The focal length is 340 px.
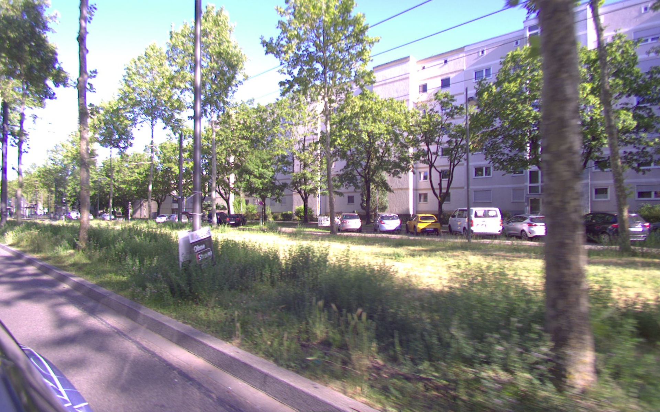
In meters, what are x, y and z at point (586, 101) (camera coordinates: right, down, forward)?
(1.78, -0.68, 2.34)

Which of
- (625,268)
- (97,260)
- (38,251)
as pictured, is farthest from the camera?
(38,251)

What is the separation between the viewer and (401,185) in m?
43.6

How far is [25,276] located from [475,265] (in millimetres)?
10557

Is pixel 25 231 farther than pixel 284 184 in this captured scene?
No

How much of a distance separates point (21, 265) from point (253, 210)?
161 feet

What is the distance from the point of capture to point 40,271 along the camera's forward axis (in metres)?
8.70

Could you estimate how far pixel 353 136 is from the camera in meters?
36.4

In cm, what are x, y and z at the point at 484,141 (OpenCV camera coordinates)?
(1103, -428, 2372)

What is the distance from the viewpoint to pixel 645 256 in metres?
9.09

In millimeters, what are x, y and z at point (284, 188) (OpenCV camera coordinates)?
(-4385, -1742, 36898)

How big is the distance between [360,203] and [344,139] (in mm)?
12860

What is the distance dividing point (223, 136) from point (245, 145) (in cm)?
292

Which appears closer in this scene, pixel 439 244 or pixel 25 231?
pixel 439 244

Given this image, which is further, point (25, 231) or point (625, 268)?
point (25, 231)

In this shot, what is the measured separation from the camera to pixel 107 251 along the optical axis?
385 inches

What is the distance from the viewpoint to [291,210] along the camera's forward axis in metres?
58.5

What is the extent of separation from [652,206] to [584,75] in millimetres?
37232

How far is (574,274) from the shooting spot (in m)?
6.89

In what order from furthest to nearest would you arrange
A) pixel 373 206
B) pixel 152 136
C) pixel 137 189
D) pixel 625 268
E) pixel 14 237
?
pixel 137 189 > pixel 373 206 > pixel 152 136 > pixel 14 237 > pixel 625 268

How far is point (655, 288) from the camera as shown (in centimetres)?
565

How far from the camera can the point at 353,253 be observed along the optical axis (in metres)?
10.3

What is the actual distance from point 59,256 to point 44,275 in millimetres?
1937
